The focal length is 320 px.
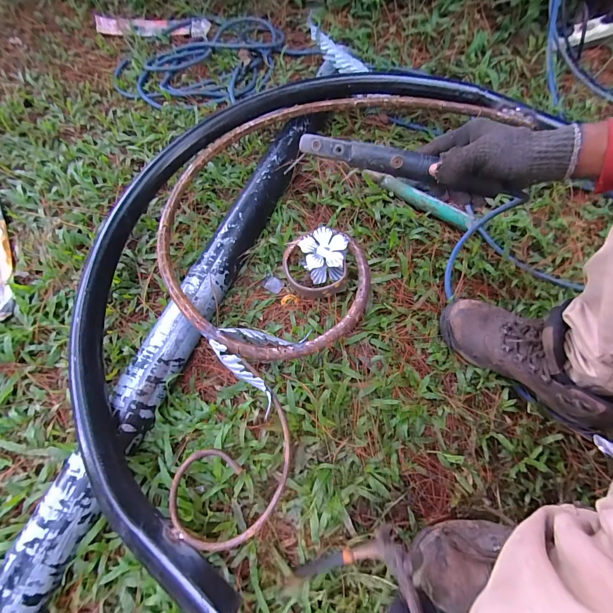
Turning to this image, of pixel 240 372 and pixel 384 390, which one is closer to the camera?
pixel 240 372

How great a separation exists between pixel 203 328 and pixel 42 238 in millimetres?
433

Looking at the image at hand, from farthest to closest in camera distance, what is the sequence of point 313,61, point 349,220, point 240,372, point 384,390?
point 313,61 → point 349,220 → point 384,390 → point 240,372

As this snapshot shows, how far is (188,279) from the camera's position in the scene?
22.21 inches

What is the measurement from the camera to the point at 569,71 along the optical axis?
0.771 m

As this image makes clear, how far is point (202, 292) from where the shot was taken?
1.821 feet

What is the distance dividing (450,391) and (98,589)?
0.557 meters

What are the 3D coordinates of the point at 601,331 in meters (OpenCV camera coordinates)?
(0.322, 0.026, 0.349)

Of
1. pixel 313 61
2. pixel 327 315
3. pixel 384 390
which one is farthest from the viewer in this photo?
pixel 313 61

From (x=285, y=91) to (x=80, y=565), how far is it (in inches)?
34.86

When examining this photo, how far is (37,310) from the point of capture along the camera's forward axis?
0.592 m

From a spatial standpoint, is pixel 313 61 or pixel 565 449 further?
pixel 313 61

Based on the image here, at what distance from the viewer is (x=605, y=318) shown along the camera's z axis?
1.104 feet

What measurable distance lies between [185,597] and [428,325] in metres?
0.502

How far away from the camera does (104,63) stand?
0.875 meters

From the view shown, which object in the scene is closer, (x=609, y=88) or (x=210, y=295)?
(x=210, y=295)

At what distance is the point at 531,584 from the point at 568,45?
1.130 meters

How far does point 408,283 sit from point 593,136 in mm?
322

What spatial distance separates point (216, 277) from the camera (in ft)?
1.869

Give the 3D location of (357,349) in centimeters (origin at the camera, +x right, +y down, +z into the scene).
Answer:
(9.1, 7.3, 56.9)

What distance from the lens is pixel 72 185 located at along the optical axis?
700 millimetres

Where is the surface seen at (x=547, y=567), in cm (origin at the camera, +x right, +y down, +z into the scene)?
(11.5, 12.4, 15.8)

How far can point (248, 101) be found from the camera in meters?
0.671
